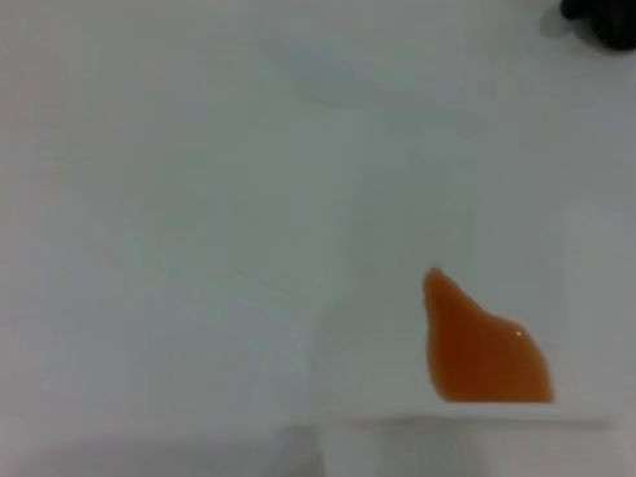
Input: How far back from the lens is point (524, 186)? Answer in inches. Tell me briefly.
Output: In this image, the depth of point (524, 186) is roughly 10.7 inches.
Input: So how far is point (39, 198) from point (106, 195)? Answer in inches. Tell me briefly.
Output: In the real scene, point (39, 198) and point (106, 195) are separated by 0.9 inches, point to point.
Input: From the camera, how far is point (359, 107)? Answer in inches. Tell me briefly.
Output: From the viewpoint of this photo, point (359, 107) is 11.3 inches away.
